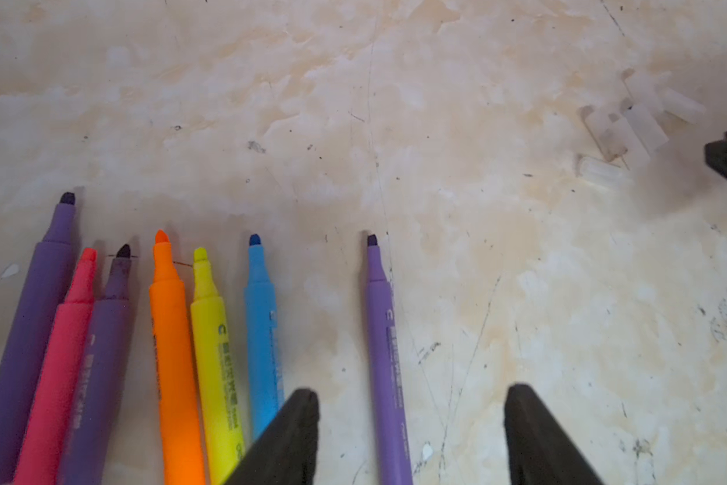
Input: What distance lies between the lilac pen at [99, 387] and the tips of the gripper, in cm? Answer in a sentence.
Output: The separation between the fingertips and the lilac pen at [99, 387] measures 16.1 cm.
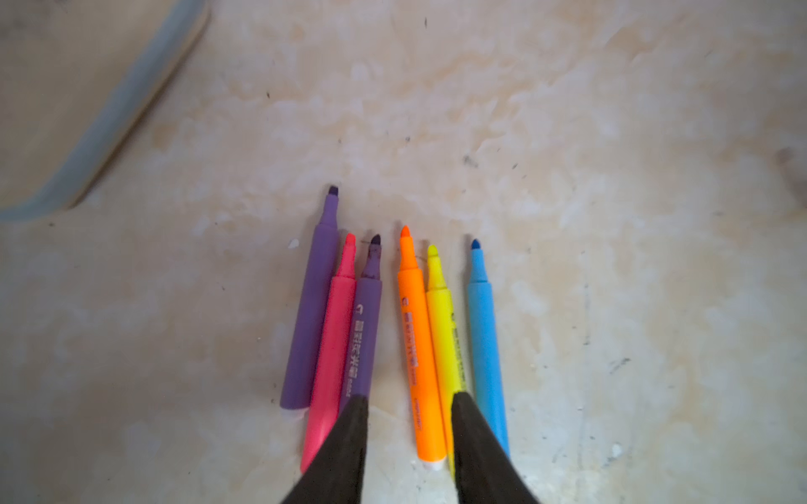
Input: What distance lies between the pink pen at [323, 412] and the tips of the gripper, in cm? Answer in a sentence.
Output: The separation between the fingertips and the pink pen at [323, 412] measures 7.1 cm.
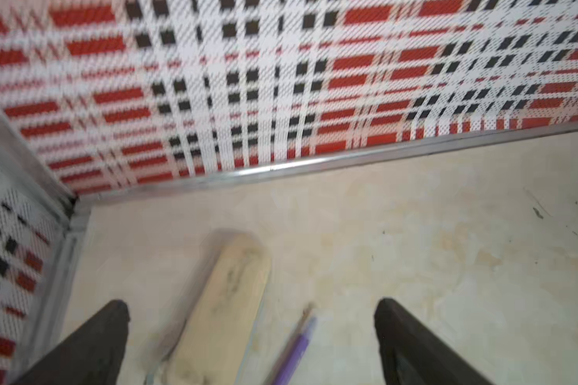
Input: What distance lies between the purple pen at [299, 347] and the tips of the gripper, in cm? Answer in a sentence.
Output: The separation between the fingertips and the purple pen at [299, 347] measures 27.2 cm.
